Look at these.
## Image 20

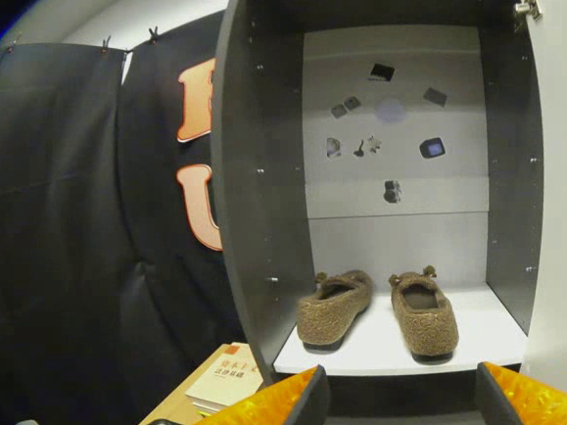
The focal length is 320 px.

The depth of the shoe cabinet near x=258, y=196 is 41.0 cm.
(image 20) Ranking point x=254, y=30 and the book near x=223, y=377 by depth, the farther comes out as the book near x=223, y=377.
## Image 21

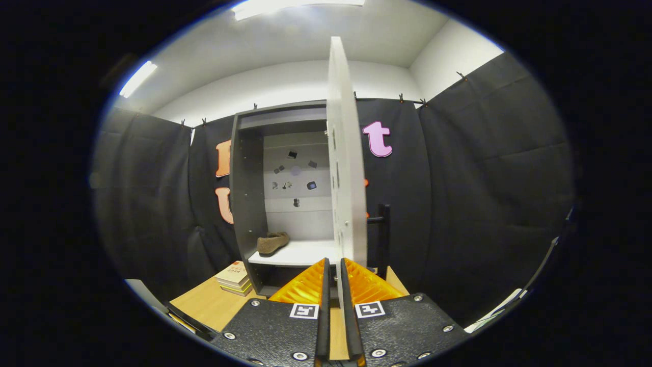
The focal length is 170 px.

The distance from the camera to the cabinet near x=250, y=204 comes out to 60.8 cm.
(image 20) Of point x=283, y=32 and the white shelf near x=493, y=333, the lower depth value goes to the white shelf near x=493, y=333.
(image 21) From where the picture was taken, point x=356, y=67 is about 120.6 cm away.
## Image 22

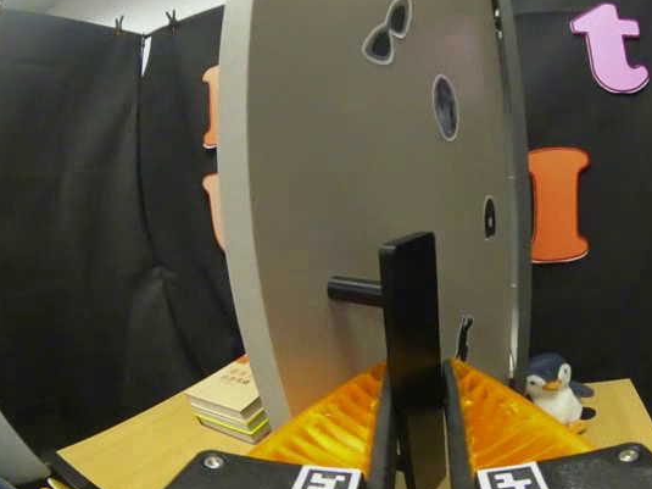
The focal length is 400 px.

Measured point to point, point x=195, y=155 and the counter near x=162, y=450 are 91.0 cm apart.
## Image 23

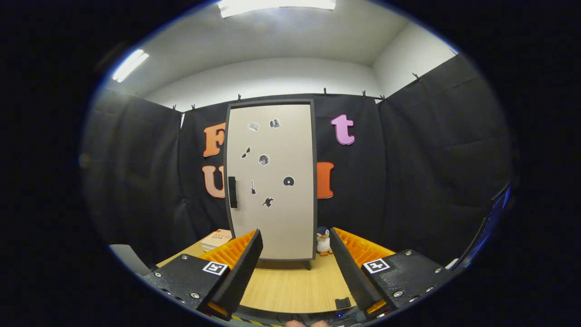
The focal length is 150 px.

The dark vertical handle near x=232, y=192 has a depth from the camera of 46.5 cm.
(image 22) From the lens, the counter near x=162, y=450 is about 67.2 cm away.
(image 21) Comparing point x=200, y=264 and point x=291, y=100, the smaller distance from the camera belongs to point x=200, y=264.
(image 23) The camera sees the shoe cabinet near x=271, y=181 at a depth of 47.1 cm.
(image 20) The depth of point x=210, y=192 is 90.0 cm.
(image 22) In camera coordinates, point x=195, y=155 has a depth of 113.8 cm.
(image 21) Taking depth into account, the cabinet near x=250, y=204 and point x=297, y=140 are 43.1 cm apart.
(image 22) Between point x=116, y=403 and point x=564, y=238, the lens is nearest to point x=564, y=238.
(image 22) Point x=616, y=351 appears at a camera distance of 76.3 cm.
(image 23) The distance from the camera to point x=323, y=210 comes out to 109.9 cm.
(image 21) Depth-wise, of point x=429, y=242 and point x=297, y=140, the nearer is point x=297, y=140.
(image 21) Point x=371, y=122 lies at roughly 97.5 cm from the camera.
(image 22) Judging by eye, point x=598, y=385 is 71.2 cm from the camera.
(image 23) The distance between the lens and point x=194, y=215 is 105.8 cm.
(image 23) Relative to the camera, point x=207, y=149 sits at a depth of 108.1 cm.
